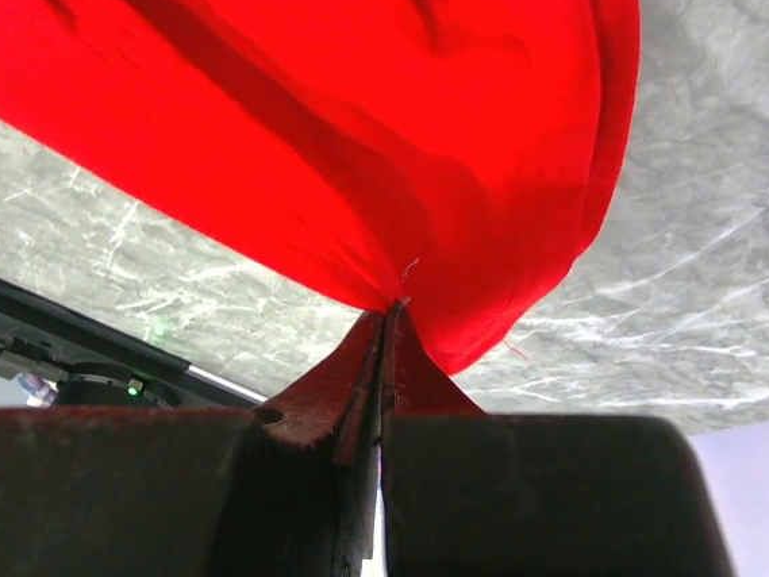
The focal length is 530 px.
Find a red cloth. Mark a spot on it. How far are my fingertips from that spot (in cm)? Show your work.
Where the fingertips would meet: pixel (385, 316), depth ≈ 14.9 cm
Red cloth: pixel (387, 111), depth ≈ 15.5 cm
Ahead = object depth − fingertip depth = 15.5 − 14.9 = 0.6 cm
Right of the fingertips ≈ 0.0 cm
Down from the fingertips ≈ -5.9 cm
Total distance = √(ahead² + right² + down²) = √(0.6² + 0.0² + (-5.9)²) = 5.9 cm
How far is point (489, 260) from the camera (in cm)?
18.0
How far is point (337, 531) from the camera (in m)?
0.064
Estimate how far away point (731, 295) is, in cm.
20.5
